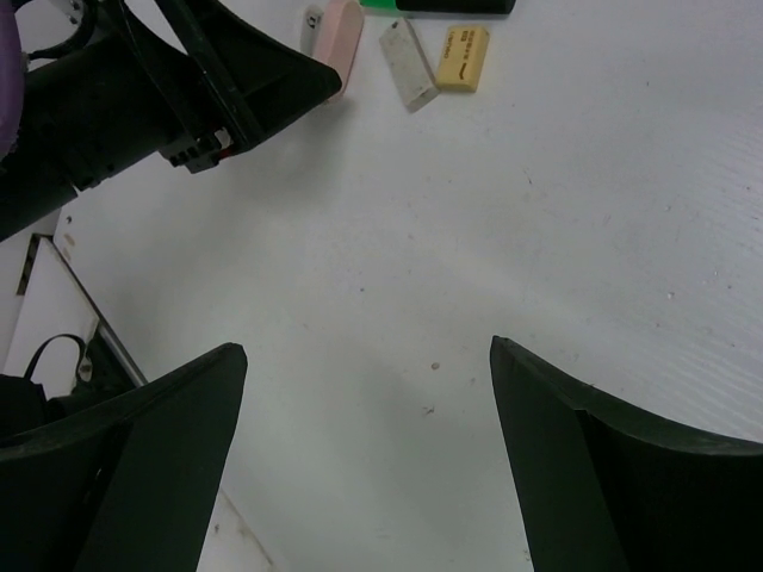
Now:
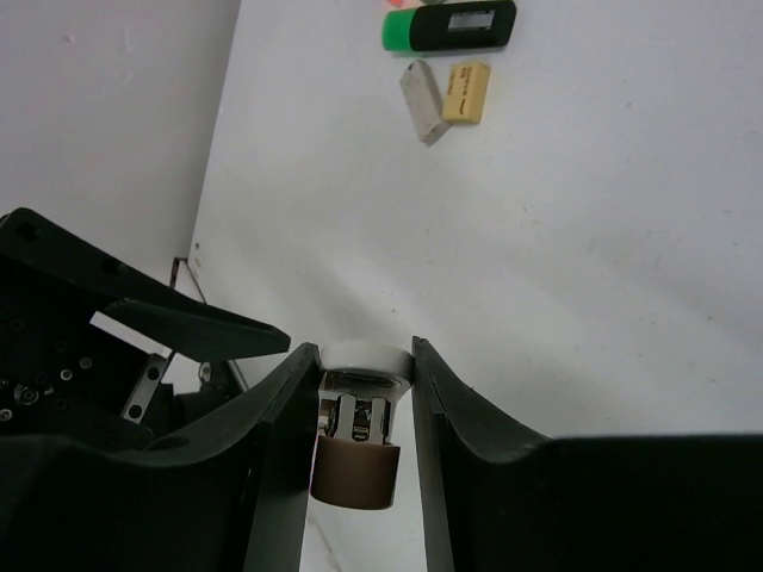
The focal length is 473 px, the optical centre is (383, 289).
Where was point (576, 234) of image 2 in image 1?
[588, 207]
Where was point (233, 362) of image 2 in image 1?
[126, 359]
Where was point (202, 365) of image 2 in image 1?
[80, 362]
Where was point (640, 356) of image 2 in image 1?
[658, 326]
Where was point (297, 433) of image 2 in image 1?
on the gripper
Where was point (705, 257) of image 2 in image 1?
[725, 230]
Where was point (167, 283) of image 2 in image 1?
[21, 264]
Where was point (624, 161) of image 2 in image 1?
[642, 137]
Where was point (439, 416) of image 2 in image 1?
on the gripper
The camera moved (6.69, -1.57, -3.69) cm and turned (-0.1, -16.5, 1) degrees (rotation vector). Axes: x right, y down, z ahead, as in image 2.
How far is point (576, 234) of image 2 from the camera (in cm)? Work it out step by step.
Same point in image 1: (588, 207)
Lens distortion: small
Corrected for the turn = (588, 207) rotated by (0.1, 16.5, -1) degrees = (777, 184)
Disparity in x = 777 − 576 = 201 px
Pixels from centre = 777 − 383 = 394 px
Depth = (focal length × move right − pixels from centre × move ahead) / disparity = (473 × 6.69 − 394 × (-3.69)) / 201 = (3164.37 − (-1453.86)) / 201 = 4618.23 / 201 = 23.0 cm
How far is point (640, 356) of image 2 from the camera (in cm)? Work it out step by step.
Same point in image 1: (658, 326)
Lens distortion: small
Corrected for the turn = (658, 326) rotated by (0.1, 16.5, -1) degrees = (885, 327)
Disparity in x = 885 − 640 = 245 px
Pixels from centre = 885 − 383 = 502 px
Depth = (focal length × move right − pixels from centre × move ahead) / disparity = (473 × 6.69 − 502 × (-3.69)) / 245 = (3164.37 − (-1852.38)) / 245 = 5016.75 / 245 = 20.5 cm
